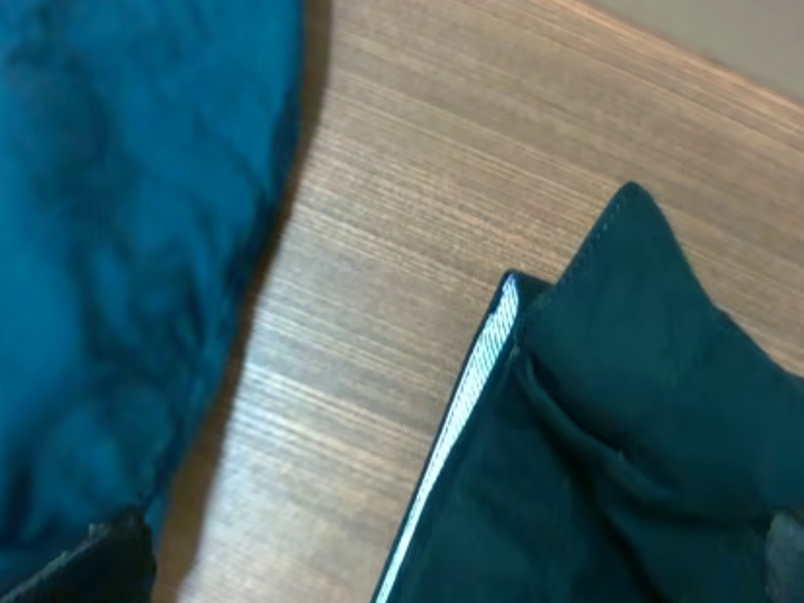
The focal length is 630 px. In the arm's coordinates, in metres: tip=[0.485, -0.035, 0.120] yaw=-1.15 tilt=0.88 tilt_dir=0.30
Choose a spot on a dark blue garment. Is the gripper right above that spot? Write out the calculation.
Dark blue garment: at (59, 238)
Spot straight below the gripper: (402, 566)
Gap right in the picture ≈ -0.107 m
Gap up in the picture ≈ 0.085 m
Picture right, in the arm's axes = (cos(yaw), sin(yaw)) = (cos(-1.15), sin(-1.15)) = (0.408, -0.913)
Picture up, in the arm's axes = (-sin(yaw), cos(yaw)) = (0.913, 0.408)
Move = gap right × picture right + gap up × picture up = -0.107 × (0.408, -0.913) + 0.085 × (0.913, 0.408) = (0.034, 0.132) m
Target = tip + move = (0.485, -0.035) + (0.034, 0.132) = (0.519, 0.097) m
Length of the move = √(0.034² + 0.132²) = 0.136 m
Lined up (within 0.02 m)? 0.136 ≥ 0.02, so no
